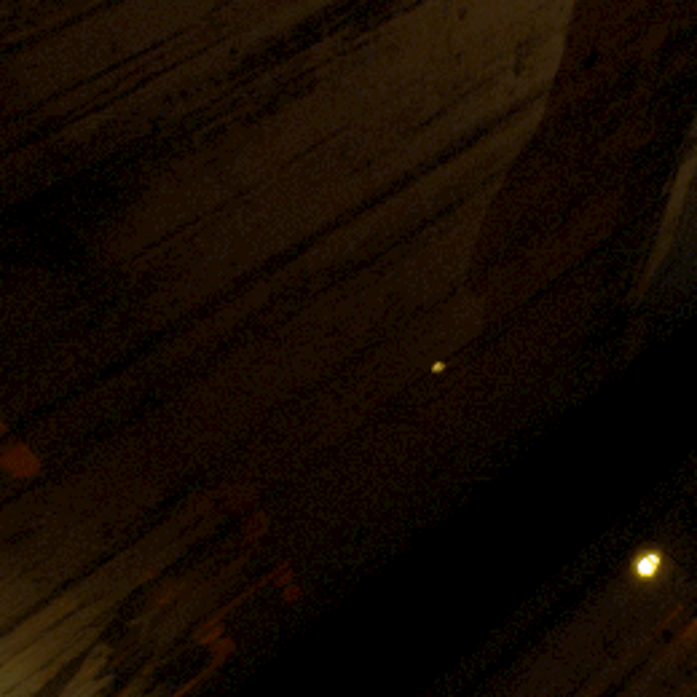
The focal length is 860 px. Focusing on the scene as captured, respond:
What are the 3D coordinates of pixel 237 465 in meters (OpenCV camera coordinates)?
(-0.28, 0.32, 2.34)

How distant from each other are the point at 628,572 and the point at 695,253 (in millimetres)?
1507

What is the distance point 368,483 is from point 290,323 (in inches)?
42.4

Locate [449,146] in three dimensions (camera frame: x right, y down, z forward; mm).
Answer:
(243, -440, 2025)

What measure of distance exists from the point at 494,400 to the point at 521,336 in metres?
0.35

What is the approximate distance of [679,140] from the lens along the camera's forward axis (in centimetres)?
281

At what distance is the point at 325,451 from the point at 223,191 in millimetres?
1114

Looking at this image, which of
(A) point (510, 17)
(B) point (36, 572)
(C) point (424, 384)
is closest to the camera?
(A) point (510, 17)

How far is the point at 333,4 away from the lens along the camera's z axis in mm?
1570

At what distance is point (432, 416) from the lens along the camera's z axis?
117 inches

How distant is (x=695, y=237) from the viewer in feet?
11.6

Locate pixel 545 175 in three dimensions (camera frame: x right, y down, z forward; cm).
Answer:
(55, -46, 239)

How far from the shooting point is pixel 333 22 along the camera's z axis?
62.8 inches

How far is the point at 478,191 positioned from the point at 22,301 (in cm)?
113

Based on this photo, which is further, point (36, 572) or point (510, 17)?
point (36, 572)

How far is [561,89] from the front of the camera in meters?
2.17

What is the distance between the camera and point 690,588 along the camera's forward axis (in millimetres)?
3773

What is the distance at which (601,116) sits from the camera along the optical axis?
2380 millimetres

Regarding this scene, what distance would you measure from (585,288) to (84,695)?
215 cm

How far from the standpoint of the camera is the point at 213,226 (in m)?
1.72

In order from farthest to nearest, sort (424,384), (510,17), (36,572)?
(424,384) > (36,572) > (510,17)
